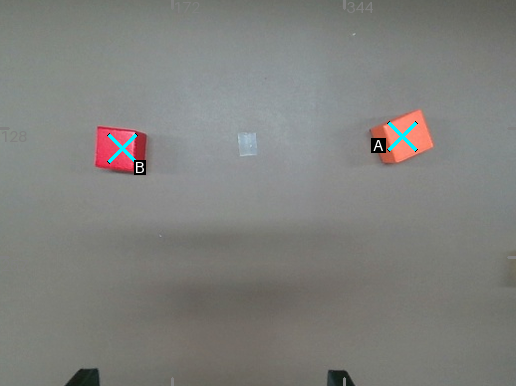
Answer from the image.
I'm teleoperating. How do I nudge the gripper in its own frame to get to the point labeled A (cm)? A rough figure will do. 21 cm right, 15 cm up and 31 cm forward in the gripper frame.
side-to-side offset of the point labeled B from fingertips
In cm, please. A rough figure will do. 13 cm left to line up with the point labeled B.
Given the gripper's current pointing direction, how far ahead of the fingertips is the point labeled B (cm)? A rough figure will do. 32 cm or so.
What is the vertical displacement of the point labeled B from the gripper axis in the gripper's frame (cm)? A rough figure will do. Looks like 14 cm up.
